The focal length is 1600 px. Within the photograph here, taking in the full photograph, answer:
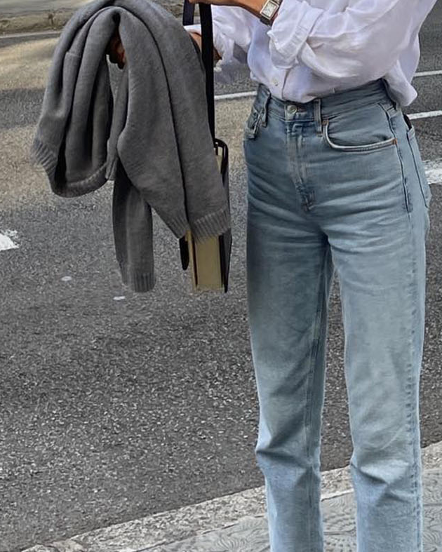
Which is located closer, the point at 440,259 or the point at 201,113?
the point at 201,113

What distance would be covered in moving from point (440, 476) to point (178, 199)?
1.53 m

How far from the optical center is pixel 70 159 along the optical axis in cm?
309

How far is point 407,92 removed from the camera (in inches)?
123

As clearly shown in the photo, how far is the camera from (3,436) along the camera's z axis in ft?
16.5

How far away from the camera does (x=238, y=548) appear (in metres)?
3.93

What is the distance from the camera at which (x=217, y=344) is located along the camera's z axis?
5.83 m

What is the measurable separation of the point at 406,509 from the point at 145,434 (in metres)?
1.89

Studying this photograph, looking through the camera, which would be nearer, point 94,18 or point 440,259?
point 94,18

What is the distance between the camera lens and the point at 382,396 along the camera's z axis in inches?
124

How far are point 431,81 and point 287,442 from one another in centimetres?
792

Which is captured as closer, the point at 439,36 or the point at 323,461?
the point at 323,461

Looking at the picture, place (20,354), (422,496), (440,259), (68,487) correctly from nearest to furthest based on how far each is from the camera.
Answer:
(422,496) < (68,487) < (20,354) < (440,259)

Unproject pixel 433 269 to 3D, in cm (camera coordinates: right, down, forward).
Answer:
(89, -3, 667)

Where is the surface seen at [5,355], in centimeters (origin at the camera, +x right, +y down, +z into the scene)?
(-76, 28, 575)

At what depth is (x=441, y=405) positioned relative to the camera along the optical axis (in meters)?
5.21

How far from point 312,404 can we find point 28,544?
1.27 metres

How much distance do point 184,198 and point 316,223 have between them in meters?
0.27

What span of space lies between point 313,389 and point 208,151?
58 cm

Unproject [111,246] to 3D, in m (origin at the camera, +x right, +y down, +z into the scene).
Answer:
(-0.48, -0.13, 7.12)

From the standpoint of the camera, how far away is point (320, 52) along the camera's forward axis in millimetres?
2906

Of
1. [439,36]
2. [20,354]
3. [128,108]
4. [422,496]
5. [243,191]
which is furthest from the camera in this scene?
[439,36]

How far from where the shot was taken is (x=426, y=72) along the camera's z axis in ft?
37.3
